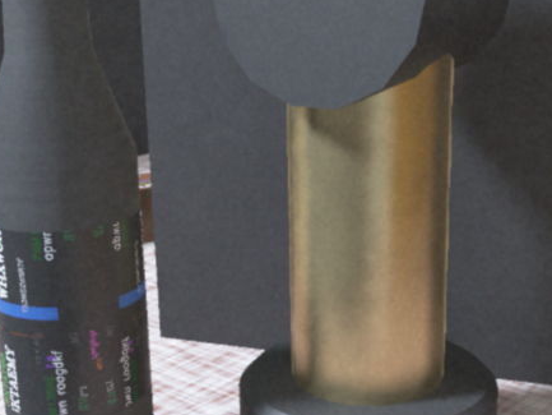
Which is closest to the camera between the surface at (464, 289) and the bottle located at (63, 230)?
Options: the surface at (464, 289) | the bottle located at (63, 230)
the bottle located at (63, 230)
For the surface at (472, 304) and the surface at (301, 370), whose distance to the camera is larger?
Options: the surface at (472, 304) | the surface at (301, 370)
the surface at (472, 304)
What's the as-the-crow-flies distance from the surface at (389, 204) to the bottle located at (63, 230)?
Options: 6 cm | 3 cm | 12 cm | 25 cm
12 cm
